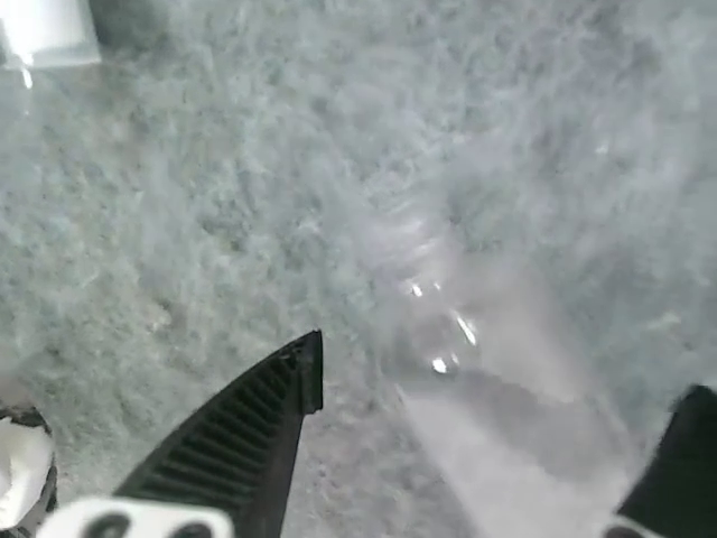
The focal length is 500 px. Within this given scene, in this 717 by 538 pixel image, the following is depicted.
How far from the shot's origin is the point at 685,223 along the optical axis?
110 millimetres

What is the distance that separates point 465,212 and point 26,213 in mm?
124

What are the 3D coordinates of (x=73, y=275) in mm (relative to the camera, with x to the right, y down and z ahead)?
(-89, 1, 152)

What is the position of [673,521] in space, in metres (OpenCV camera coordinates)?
(0.044, 0.036, 0.073)

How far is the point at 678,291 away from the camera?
0.386 ft

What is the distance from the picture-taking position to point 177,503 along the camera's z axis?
79 mm

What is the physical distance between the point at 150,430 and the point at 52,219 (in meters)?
0.08

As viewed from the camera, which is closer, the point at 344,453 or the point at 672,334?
the point at 672,334

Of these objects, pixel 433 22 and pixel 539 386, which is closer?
pixel 433 22

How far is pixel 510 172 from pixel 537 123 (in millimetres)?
11

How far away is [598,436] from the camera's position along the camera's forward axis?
0.465ft

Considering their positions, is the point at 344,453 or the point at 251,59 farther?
the point at 344,453

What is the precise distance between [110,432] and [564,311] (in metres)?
0.16

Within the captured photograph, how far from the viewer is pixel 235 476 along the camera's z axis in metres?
0.09

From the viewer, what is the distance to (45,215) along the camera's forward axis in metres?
0.14

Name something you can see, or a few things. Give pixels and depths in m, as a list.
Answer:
- grey counter [224,169]: 0.126 m
- uncapped bottle [527,448]: 0.149 m

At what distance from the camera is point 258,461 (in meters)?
0.09

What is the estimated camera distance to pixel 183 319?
5.98 inches
